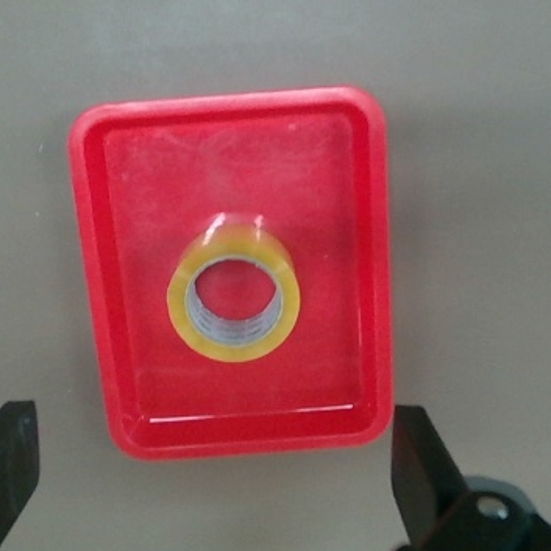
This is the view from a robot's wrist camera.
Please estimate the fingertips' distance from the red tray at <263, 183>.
385 millimeters

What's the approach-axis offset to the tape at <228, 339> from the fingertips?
358 millimeters

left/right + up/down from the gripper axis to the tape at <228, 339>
left 15 millimeters, down 104 millimeters

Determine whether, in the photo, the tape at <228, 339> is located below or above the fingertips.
above

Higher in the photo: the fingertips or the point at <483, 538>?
the fingertips

